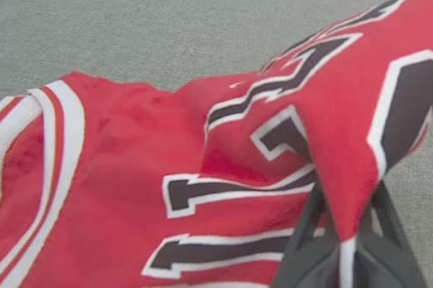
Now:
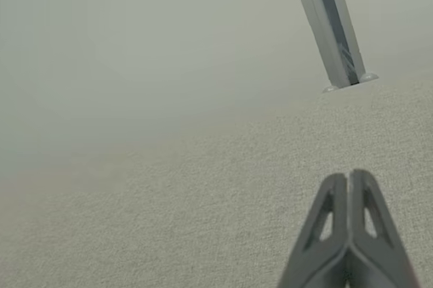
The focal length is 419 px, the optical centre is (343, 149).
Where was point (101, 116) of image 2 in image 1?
out of view
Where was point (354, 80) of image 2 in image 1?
out of view
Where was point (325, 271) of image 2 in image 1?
on the gripper
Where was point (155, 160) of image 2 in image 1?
out of view
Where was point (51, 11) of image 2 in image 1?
out of view
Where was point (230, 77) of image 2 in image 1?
out of view
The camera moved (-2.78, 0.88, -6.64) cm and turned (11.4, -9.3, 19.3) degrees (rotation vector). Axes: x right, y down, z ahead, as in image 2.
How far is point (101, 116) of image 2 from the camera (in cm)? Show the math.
Same point in image 1: out of view, so can't triangulate
Depth by eye ≈ 82.6 cm
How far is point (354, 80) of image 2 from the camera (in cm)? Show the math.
Same point in image 1: out of view, so can't triangulate
Depth by eye ≈ 81.2 cm
